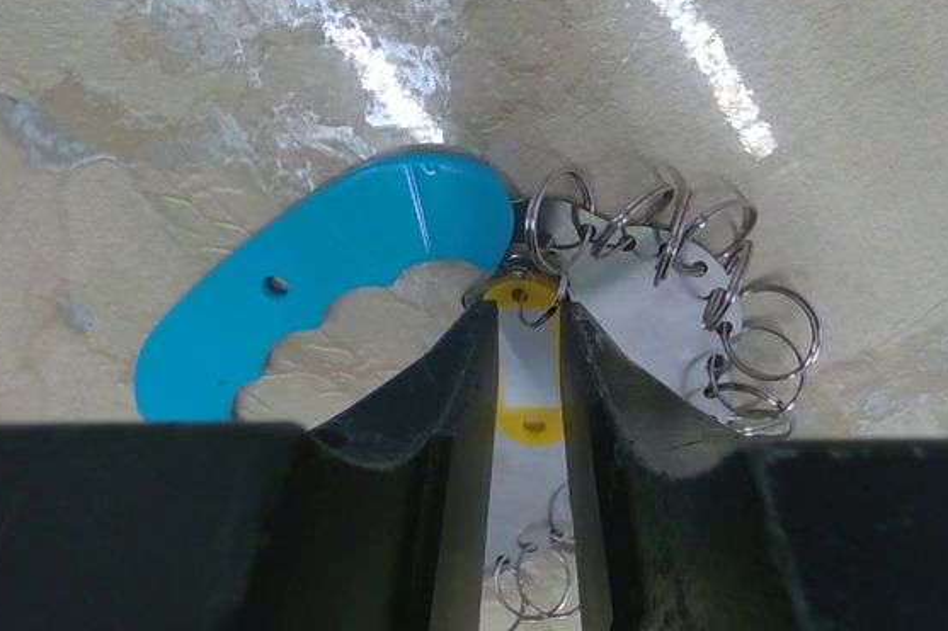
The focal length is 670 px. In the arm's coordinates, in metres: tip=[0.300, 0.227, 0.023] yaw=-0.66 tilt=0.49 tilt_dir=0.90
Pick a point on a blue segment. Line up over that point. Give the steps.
Blue segment: at (400, 213)
Where the gripper would land: (526, 296)
Gap right in the picture ≈ -0.029 m
Gap up in the picture ≈ 0.019 m
Picture right, in the arm's axes = (cos(yaw), sin(yaw)) = (cos(-0.66), sin(-0.66)) = (0.790, -0.613)
Picture up, in the arm's axes = (-sin(yaw), cos(yaw)) = (0.613, 0.790)
Move = gap right * picture right + gap up * picture up = -0.029 * (0.790, -0.613) + 0.019 * (0.613, 0.790) = (-0.011, 0.033) m
Target = tip + move = (0.300, 0.227) + (-0.011, 0.033) = (0.289, 0.260) m
Length of the move = sqrt((-0.011)^2 + 0.033^2) = 0.035 m
Already lined up (within 0.02 m)? 0.035 >= 0.02, so no
